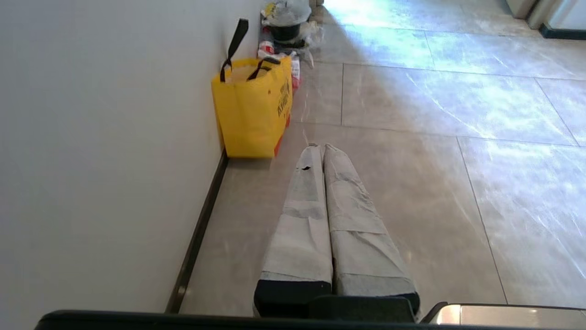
**Ranking the yellow tote @ (254, 107) and the spot at (450, 107) by distance from the camera, which comes out farther?**
The spot at (450, 107) sits farther back.

**I need to know: is the spot at (400, 191) nearer the camera than the spot at (228, 85) is?**
No

**What's the z-distance of the spot at (498, 235) from the camera? [cm]**
81 cm from the camera.

**How far away does the spot at (395, 69) sit from the point where this was shot? [cm]**
I'd say 132 cm.

**Compute the depth of the spot at (249, 244) in camera coordinates. [cm]**
80 cm or so.

